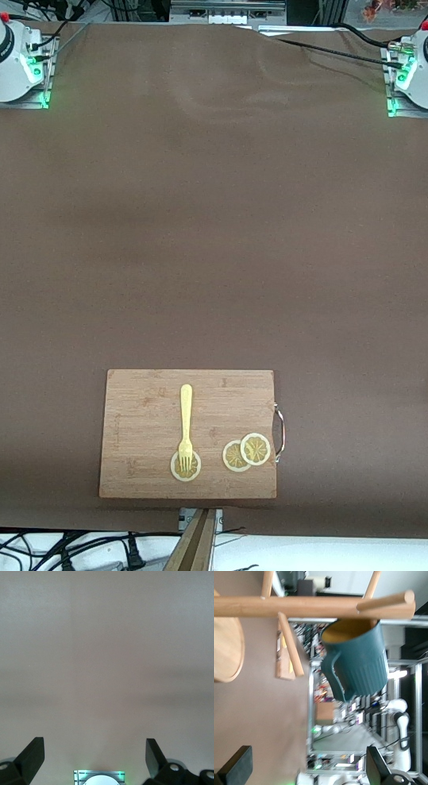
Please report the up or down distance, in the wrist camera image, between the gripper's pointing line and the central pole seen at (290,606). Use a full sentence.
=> From the hand camera's perspective, the central pole seen at (290,606) is offset from the gripper centerline by 137 millimeters up.
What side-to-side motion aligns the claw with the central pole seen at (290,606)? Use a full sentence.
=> The horizontal offset in the image from the tool tip to the central pole seen at (290,606) is 26 millimeters to the left.
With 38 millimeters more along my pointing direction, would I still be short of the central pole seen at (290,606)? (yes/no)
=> Yes
